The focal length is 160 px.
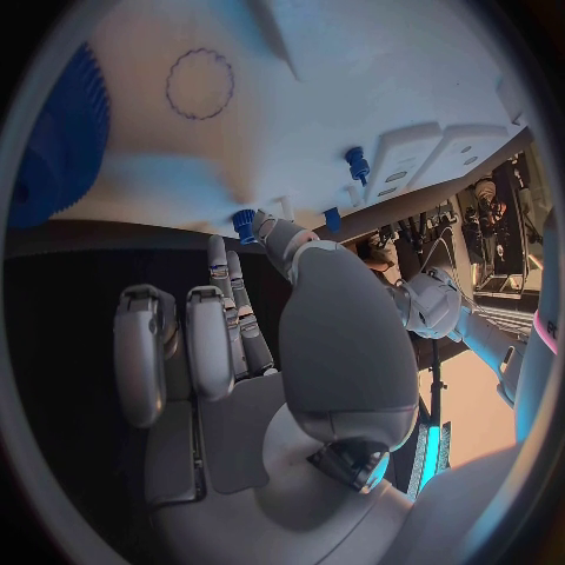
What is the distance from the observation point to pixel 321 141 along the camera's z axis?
7.8cm

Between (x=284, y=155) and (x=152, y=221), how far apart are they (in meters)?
0.100

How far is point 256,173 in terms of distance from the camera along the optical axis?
0.093 meters

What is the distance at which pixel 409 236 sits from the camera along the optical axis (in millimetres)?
578

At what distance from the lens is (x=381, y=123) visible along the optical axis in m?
0.065

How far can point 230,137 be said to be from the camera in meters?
0.060

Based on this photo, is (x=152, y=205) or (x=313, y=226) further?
(x=313, y=226)

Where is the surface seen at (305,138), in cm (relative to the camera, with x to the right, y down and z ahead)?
(1.5, -6.4, 7.4)

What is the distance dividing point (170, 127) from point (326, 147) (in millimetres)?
86

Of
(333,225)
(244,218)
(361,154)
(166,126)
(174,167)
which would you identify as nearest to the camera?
(166,126)

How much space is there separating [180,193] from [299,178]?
0.085 meters

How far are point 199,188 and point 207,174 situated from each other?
0.012 m

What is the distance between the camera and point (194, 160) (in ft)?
0.211

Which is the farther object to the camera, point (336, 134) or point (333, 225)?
point (333, 225)

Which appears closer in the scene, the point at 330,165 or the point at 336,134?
the point at 336,134

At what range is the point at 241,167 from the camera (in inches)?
3.28

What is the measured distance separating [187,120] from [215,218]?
0.086 meters

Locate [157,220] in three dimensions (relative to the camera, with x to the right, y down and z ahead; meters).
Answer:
(-0.089, -0.037, 0.094)

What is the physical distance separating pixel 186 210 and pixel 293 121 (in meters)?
0.086

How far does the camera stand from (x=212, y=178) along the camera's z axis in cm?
8.2

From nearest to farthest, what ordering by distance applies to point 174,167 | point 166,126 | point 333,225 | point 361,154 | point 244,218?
point 166,126 → point 174,167 → point 361,154 → point 244,218 → point 333,225

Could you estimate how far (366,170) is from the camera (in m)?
0.090

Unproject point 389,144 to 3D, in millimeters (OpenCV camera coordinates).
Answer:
(75, -75, 77)
